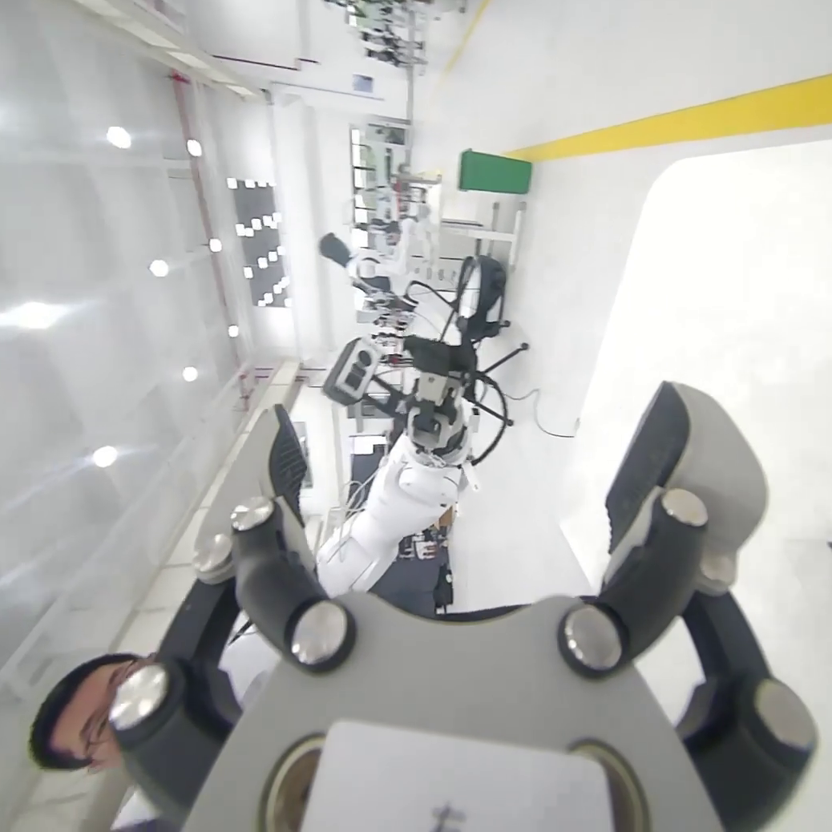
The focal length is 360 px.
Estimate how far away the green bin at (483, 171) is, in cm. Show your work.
True size ≈ 50.2 cm
Edge pixels: (459, 169), (531, 174)
Size in the image = √((531 − 459)² + (174 − 169)²) = 72 px
Depth = focal length × true size / size in the image = 360 × 50.2 / 72 = 251.0 cm
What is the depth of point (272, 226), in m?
7.17
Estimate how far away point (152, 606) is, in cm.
534.6
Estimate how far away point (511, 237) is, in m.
2.70
